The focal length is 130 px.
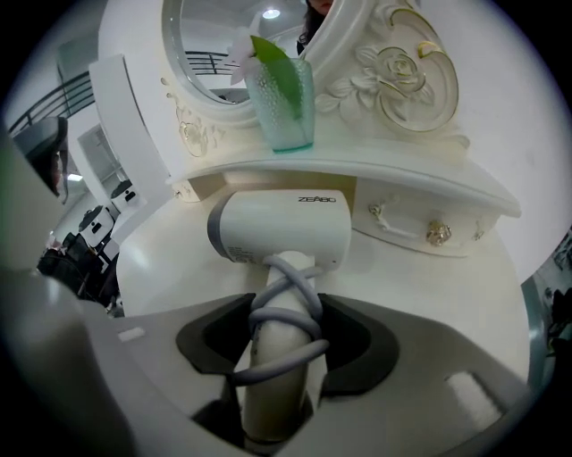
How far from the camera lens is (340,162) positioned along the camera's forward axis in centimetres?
10.5

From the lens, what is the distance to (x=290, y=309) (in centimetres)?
7.3

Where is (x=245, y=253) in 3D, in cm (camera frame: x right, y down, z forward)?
(-3.3, 2.1, 10.6)

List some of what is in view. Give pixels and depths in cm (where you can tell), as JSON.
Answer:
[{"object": "knob", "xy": [437, 234]}, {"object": "white hair dryer", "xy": [281, 228], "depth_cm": 9.8}]

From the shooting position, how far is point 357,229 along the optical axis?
0.514ft

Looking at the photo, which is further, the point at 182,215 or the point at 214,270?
the point at 182,215

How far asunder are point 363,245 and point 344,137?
0.537 ft

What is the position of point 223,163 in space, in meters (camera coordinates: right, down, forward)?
(-0.101, -0.103, 0.194)

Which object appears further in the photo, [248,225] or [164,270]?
[164,270]

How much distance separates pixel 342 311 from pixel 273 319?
0.039 metres

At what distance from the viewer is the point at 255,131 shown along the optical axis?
0.227 meters

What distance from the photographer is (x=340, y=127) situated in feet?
0.560

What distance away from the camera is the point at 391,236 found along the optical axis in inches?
4.98

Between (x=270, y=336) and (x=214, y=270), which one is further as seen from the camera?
(x=214, y=270)

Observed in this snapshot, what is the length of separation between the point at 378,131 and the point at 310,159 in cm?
12.4

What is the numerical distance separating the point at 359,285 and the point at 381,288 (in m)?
0.022

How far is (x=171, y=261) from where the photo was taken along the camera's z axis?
0.609ft

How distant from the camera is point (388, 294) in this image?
0.339ft
